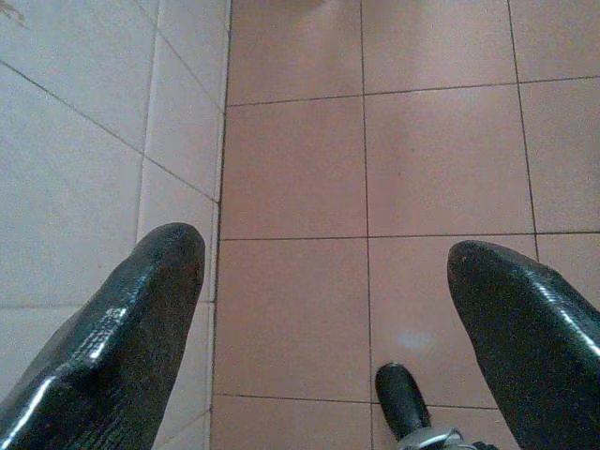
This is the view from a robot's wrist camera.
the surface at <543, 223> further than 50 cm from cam yes
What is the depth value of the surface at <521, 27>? 76.9 cm
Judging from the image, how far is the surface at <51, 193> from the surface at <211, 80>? 47.9 cm
